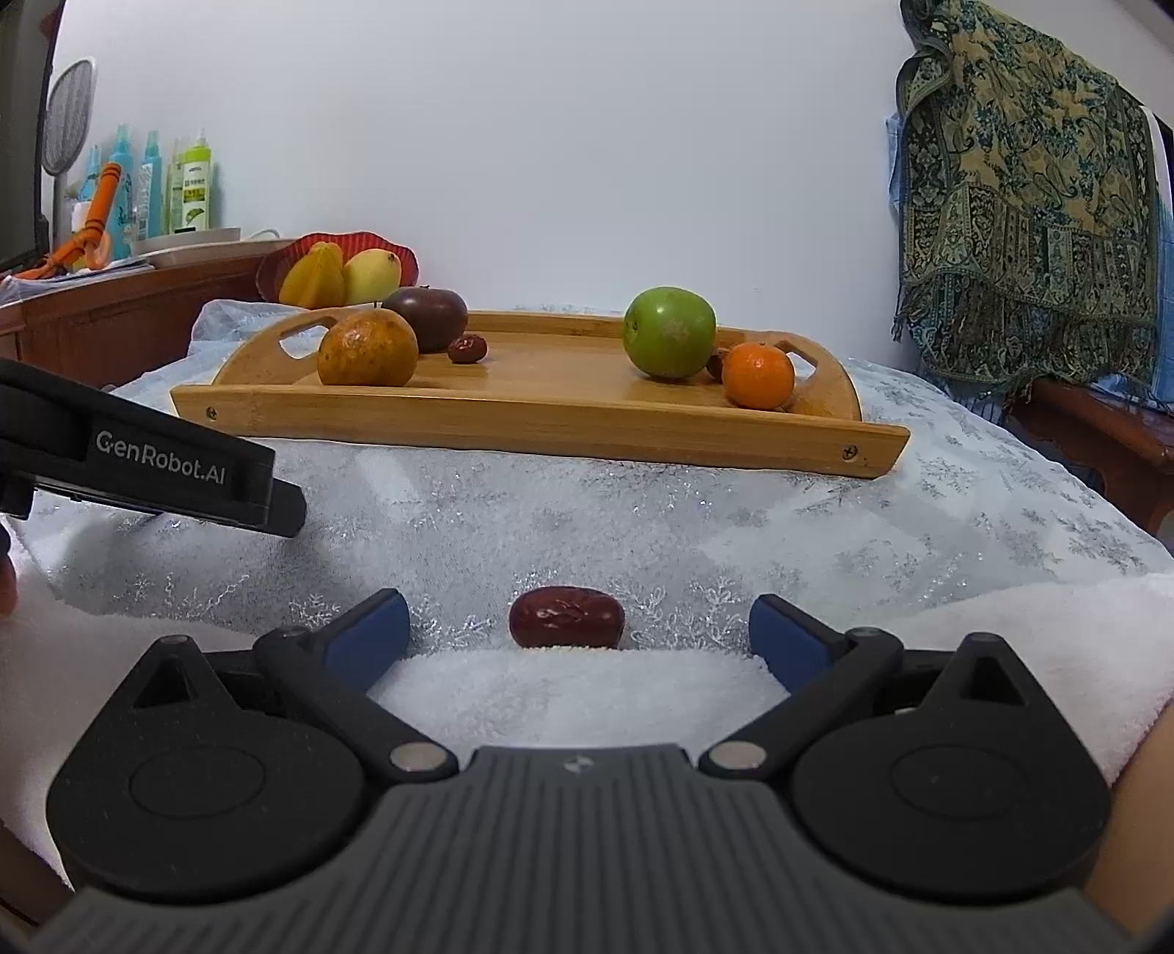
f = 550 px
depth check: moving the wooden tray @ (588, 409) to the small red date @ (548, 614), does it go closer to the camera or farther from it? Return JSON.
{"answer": "closer"}
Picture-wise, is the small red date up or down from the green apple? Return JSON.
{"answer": "down"}
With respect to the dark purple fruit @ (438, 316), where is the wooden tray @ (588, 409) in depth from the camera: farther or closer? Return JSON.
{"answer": "closer"}
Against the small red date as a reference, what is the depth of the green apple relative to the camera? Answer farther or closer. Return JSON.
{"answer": "farther"}
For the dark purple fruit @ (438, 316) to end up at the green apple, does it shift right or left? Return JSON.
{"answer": "right"}
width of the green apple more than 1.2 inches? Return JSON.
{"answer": true}
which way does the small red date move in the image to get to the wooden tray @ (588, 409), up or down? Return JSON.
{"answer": "up"}
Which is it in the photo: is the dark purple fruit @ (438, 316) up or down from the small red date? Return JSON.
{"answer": "up"}
